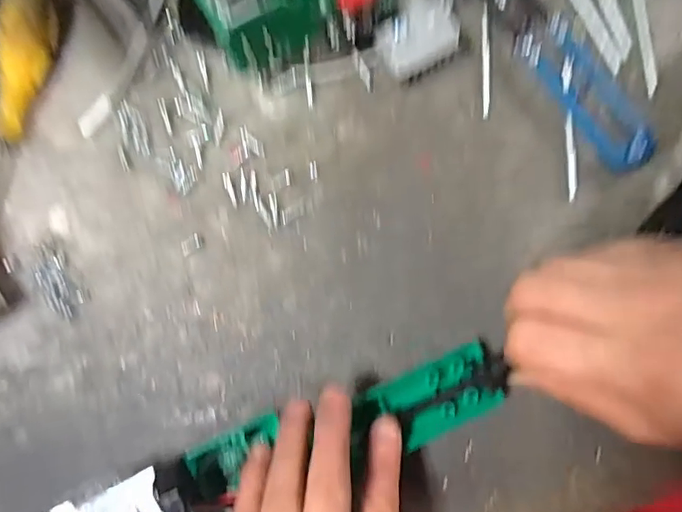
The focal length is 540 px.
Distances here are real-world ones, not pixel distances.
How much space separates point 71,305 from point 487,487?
23.8 centimetres

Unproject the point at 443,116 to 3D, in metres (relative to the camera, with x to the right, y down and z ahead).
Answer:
(0.050, -0.066, 0.285)

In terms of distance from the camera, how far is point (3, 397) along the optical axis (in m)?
0.280

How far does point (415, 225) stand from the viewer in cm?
27.7

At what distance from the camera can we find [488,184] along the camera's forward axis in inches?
11.10

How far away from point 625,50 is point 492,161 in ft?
0.254

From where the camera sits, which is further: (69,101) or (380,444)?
(69,101)

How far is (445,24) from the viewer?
27.0 centimetres

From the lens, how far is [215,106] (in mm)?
291

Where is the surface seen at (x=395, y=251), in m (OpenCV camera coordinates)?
(0.027, 0.000, 0.275)

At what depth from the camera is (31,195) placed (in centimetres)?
29.2

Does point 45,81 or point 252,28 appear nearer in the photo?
point 252,28

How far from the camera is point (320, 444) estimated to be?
0.219 metres

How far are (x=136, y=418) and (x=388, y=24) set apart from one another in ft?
0.757

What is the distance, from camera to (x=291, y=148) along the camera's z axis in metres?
0.287

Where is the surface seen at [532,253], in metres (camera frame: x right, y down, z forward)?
(0.094, 0.001, 0.277)

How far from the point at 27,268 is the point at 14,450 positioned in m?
0.100

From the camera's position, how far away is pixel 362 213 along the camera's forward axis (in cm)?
27.9

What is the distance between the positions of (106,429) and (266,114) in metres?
0.186

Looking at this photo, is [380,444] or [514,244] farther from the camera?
[514,244]

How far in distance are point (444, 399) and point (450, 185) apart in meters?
0.107
